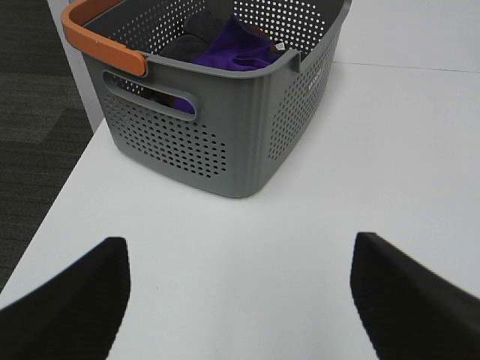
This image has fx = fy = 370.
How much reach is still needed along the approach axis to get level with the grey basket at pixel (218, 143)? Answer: 274 mm
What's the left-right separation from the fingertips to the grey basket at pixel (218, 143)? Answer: left 18 mm
